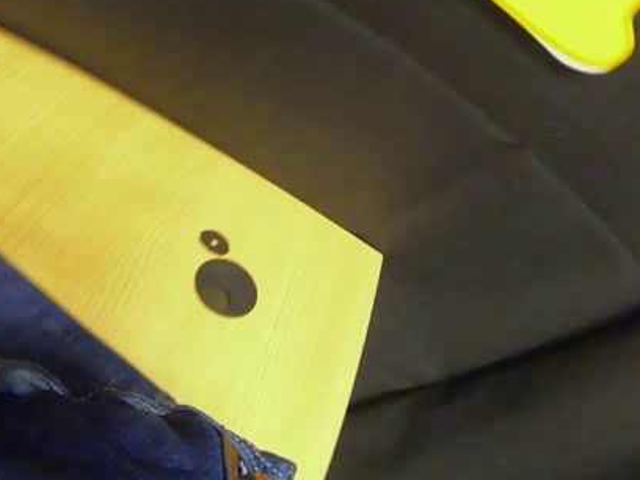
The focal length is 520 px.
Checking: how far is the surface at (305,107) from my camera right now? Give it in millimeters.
399mm
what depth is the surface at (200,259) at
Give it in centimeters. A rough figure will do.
42cm
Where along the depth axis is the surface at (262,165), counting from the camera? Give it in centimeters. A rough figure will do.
48cm
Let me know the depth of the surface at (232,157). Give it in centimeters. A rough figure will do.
49cm
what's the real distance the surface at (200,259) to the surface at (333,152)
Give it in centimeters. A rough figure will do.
16cm
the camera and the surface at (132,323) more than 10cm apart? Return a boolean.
true
